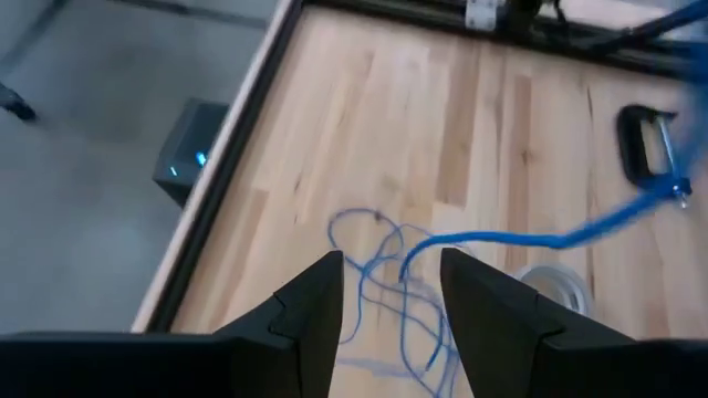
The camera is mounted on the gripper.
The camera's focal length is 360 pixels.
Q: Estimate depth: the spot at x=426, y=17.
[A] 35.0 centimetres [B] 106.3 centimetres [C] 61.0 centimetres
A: [C] 61.0 centimetres
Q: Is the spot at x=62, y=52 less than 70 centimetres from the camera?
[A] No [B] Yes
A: [A] No
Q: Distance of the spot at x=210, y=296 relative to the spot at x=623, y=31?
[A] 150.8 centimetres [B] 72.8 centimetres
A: [B] 72.8 centimetres
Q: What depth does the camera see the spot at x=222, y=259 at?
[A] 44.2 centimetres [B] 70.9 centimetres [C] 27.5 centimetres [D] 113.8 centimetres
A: [A] 44.2 centimetres
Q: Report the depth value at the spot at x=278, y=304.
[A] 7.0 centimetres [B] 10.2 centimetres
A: [A] 7.0 centimetres
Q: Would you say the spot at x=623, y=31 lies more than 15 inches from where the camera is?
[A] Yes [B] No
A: [A] Yes
